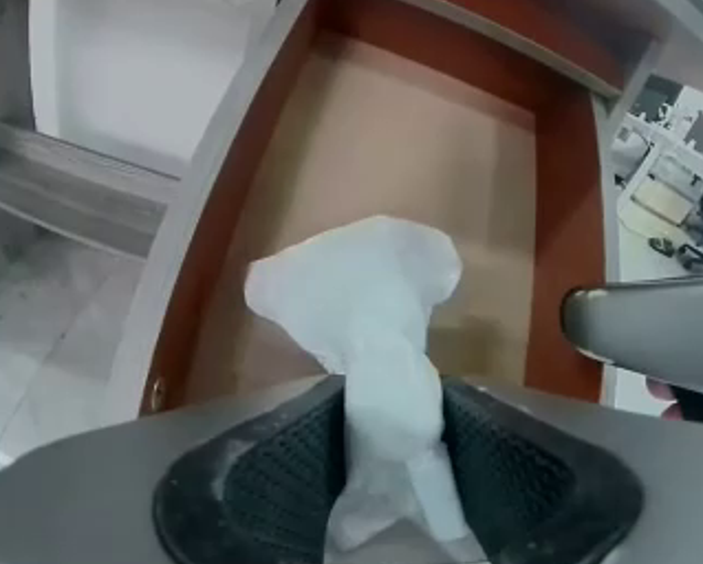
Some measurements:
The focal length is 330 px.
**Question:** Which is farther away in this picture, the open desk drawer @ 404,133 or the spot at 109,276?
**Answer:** spot at 109,276

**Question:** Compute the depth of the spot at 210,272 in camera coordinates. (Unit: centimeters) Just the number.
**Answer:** 13.8

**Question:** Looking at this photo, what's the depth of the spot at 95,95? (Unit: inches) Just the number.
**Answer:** 13.4

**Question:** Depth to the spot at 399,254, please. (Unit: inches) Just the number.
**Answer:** 4.9

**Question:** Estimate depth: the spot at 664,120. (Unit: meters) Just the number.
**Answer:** 1.643

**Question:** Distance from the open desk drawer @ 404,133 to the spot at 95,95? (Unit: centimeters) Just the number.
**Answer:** 42.9

